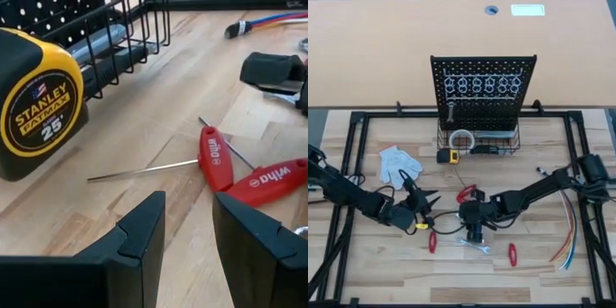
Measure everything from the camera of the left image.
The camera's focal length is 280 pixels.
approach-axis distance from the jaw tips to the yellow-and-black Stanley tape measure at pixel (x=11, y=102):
0.056 m
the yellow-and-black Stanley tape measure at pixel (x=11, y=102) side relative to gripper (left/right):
Left
